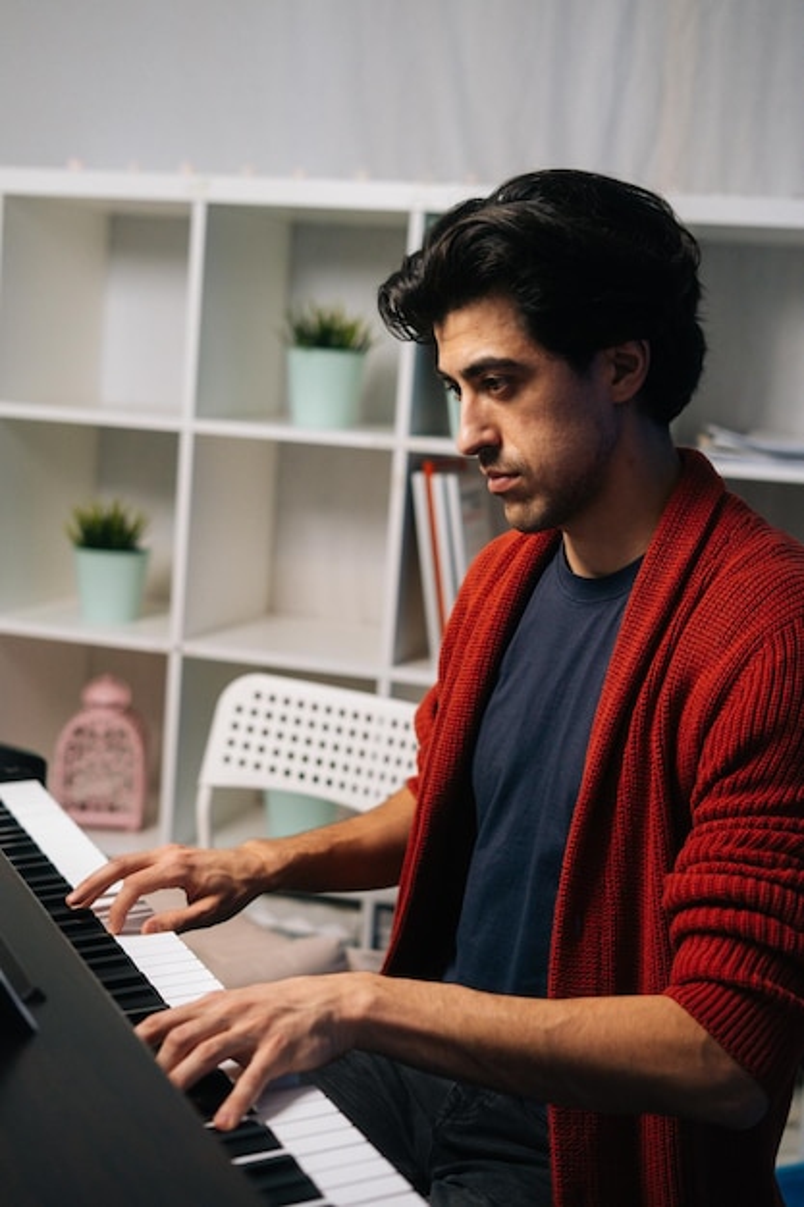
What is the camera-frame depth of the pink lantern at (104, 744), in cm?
277.9
